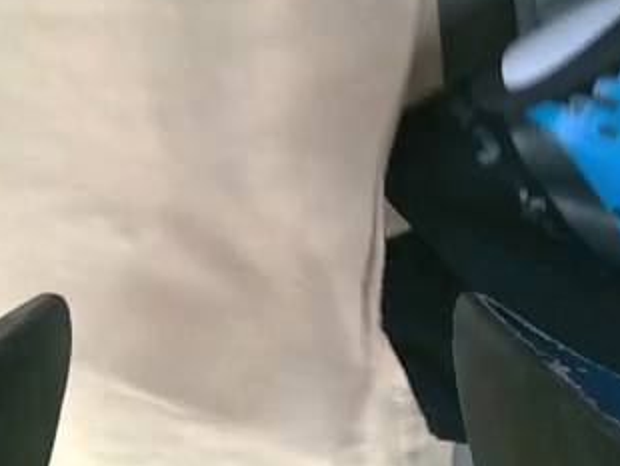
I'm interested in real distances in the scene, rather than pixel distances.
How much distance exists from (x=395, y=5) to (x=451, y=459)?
0.154 meters

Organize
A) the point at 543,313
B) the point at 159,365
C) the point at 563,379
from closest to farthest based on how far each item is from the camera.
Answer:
1. the point at 563,379
2. the point at 543,313
3. the point at 159,365

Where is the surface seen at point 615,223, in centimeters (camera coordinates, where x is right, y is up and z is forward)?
(7.0, 0.2, 18.3)

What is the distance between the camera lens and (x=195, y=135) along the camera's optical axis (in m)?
0.222

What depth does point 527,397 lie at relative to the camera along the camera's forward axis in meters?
0.108

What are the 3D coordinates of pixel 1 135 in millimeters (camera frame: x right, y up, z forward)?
(-90, 29, 223)

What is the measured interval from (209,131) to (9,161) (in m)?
0.060

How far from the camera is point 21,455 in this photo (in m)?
0.118

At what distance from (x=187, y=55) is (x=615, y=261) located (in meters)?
0.122

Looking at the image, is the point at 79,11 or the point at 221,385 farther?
the point at 221,385

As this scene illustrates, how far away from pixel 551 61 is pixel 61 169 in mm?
139

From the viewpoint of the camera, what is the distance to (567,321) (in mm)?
183

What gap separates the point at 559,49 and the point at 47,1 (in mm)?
132

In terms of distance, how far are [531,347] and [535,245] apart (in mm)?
72

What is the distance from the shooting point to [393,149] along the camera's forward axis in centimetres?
18.5

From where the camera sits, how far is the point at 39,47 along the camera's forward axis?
0.212 m

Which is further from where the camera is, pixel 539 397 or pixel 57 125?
pixel 57 125

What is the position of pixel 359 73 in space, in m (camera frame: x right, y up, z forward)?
(0.013, 0.044, 0.213)

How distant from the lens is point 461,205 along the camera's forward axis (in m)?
0.179

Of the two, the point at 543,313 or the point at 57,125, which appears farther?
the point at 57,125

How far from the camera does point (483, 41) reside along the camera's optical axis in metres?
0.210

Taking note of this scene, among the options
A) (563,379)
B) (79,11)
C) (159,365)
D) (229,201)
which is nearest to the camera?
(563,379)

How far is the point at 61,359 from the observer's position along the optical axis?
0.142 metres
